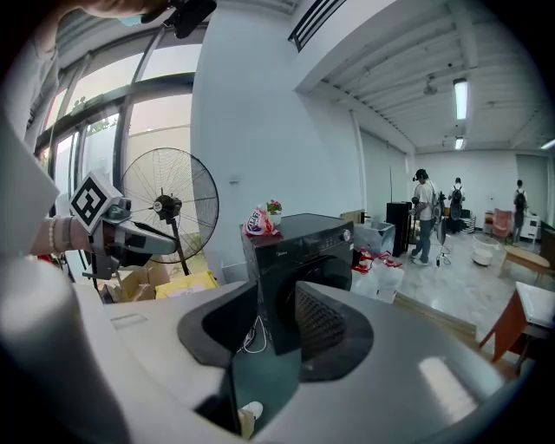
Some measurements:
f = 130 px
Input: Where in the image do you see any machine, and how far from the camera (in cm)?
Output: column 299, row 252, 55.3 centimetres
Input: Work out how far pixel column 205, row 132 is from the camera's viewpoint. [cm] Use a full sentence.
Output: Seen from the camera, pixel column 205, row 132 lies at a depth of 96.7 centimetres.
